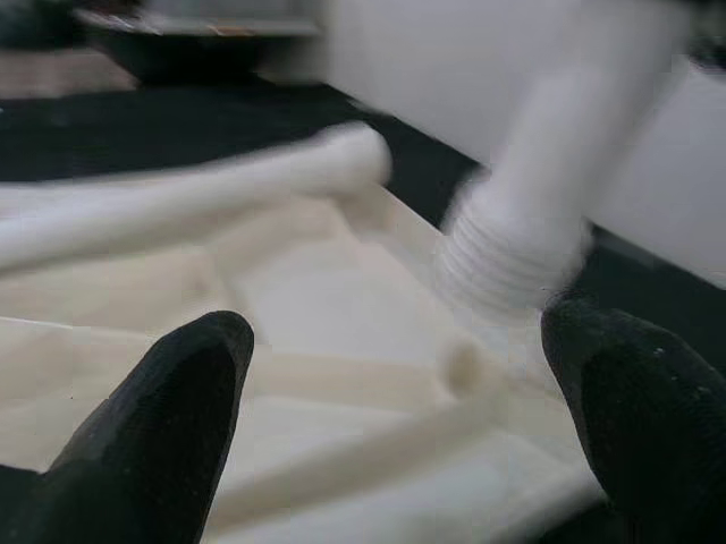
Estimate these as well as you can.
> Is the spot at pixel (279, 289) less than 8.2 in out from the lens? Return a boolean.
false
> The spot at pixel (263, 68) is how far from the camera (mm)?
The camera is 857 mm from the spot at pixel (263, 68).
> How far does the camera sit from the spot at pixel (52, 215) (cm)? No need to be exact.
The depth is 28 cm.
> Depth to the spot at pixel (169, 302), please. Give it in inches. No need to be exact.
It's about 10 in away.
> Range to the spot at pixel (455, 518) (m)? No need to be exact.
Approximately 0.16 m.
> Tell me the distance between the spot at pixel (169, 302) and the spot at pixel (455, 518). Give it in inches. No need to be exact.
~7 in
